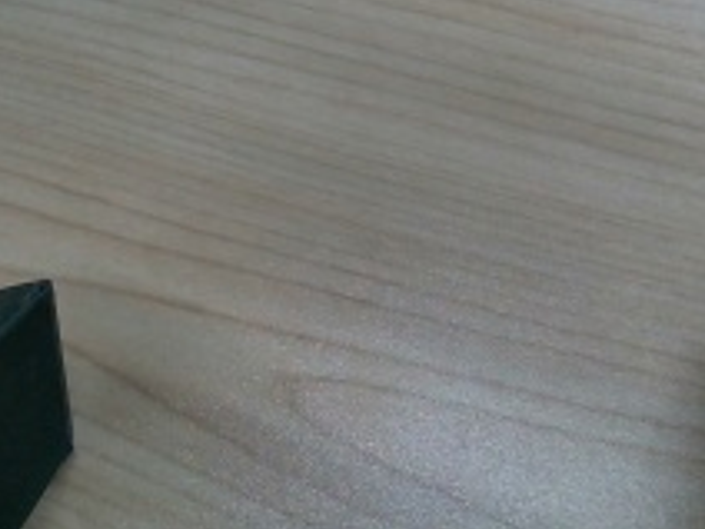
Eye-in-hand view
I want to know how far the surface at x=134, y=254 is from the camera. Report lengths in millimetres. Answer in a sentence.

I'd estimate 115 millimetres.

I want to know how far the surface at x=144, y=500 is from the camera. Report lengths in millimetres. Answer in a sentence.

I'd estimate 98 millimetres.

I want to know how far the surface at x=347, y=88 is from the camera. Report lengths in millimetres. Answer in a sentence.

I'd estimate 129 millimetres.

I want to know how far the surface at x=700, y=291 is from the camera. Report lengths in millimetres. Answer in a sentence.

I'd estimate 111 millimetres.

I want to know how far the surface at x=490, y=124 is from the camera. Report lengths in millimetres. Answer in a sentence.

I'd estimate 125 millimetres.

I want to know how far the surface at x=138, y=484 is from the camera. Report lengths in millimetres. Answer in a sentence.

I'd estimate 99 millimetres.

